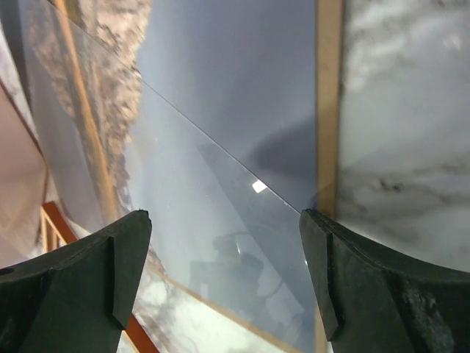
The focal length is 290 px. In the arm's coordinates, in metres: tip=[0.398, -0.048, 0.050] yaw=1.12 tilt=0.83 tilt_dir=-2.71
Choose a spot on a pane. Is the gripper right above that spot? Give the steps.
Pane: at (225, 242)
Where the gripper would land: (262, 194)
Offset right in the image: about -0.032 m
Offset up in the image: about -0.048 m
Image right, in the arm's axes = (cos(yaw), sin(yaw)) = (cos(1.12), sin(1.12)) = (0.436, 0.900)
Image up, in the arm's axes = (-sin(yaw), cos(yaw)) = (-0.900, 0.436)
Move = offset right * image right + offset up * image up = -0.032 * (0.436, 0.900) + (-0.048) * (-0.900, 0.436) = (0.029, -0.050) m
Goal = tip + move = (0.398, -0.048) + (0.029, -0.050) = (0.427, -0.098) m
Length of the move = sqrt(0.029^2 + (-0.050)^2) = 0.058 m
Lined up (within 0.02 m)? 0.058 >= 0.02, so no
